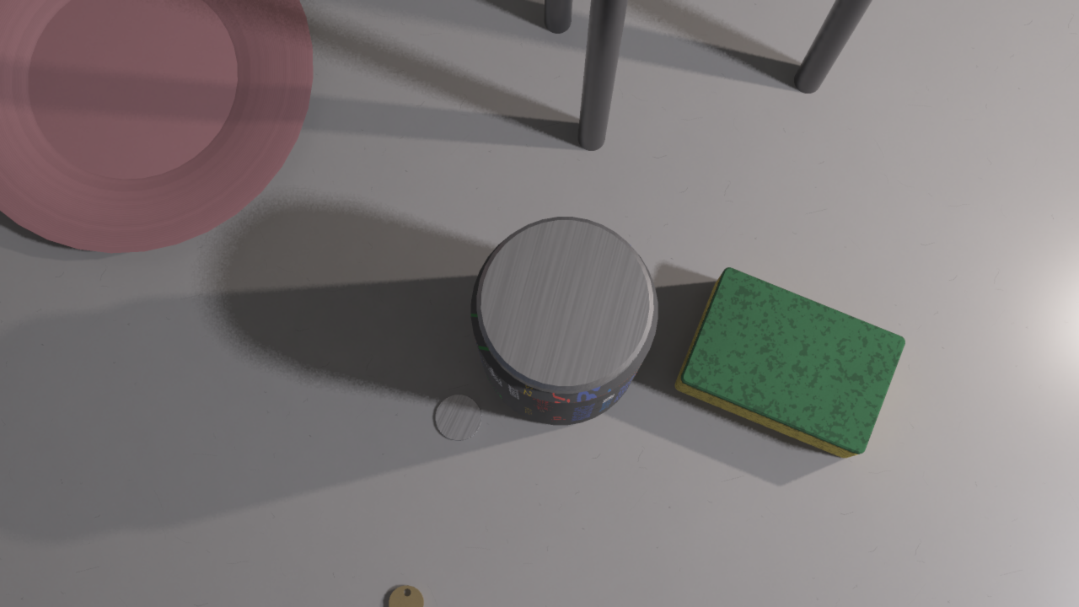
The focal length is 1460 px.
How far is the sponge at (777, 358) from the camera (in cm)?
74.1
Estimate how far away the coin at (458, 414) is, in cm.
76.2
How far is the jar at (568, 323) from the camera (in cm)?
65.9
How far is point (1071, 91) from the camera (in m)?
0.816
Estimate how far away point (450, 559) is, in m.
0.773
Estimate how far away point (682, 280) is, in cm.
79.8
